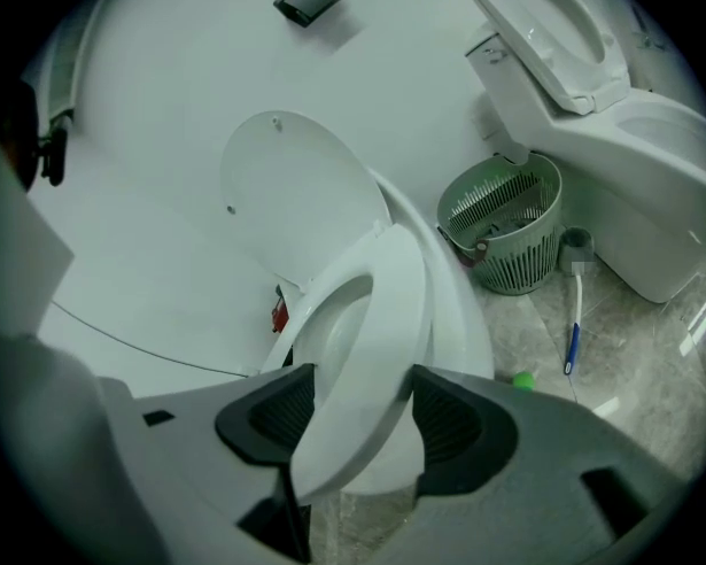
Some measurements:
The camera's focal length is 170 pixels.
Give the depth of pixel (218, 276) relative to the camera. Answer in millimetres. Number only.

771

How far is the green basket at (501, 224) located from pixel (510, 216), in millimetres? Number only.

51

